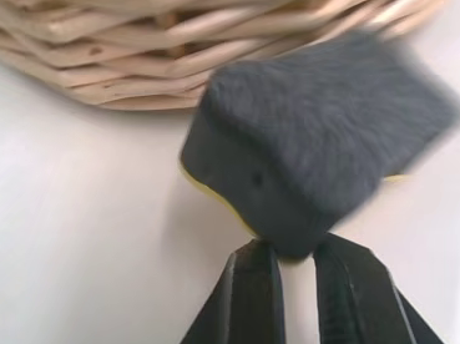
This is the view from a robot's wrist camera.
With the gripper opened to 1.9 cm, will the small dark block fit between the fingers? True or false?

False

Say the depth of the small dark block.

Approximately 8 cm.

